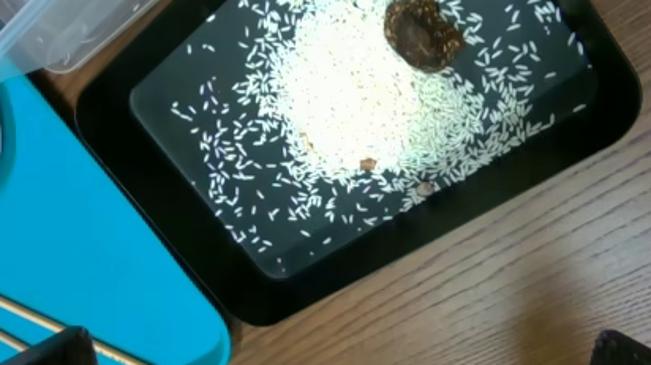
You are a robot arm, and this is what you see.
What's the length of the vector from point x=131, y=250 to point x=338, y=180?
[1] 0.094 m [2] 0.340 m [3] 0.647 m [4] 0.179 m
4
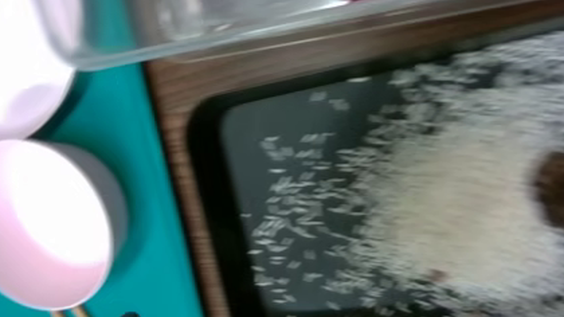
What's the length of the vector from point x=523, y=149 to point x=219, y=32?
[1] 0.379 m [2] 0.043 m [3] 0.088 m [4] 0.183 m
4
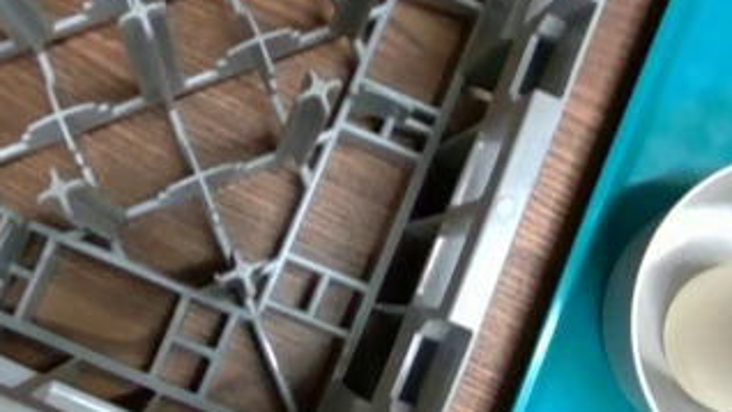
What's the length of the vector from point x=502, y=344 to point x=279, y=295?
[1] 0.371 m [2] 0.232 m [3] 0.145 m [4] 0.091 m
4
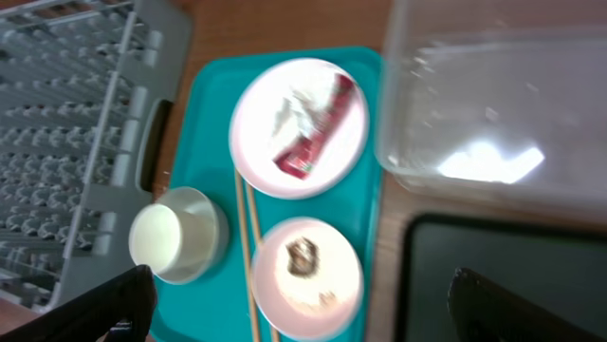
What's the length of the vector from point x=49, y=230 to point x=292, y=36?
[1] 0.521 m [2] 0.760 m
1
